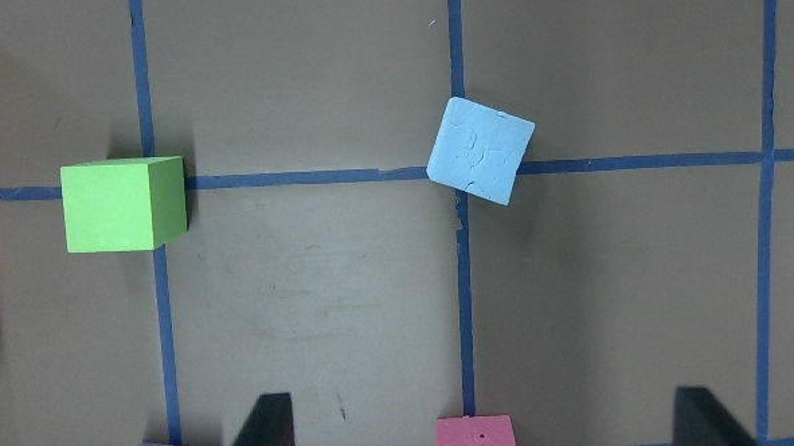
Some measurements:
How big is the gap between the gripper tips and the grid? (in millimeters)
419 mm from the fingertips.

